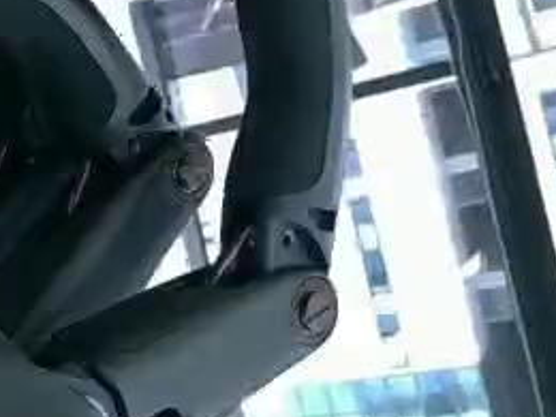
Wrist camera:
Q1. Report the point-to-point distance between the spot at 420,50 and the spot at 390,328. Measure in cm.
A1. 111 cm

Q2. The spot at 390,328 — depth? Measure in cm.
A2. 374 cm

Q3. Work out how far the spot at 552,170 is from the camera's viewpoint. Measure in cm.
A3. 327 cm

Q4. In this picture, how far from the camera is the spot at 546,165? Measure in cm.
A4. 327 cm

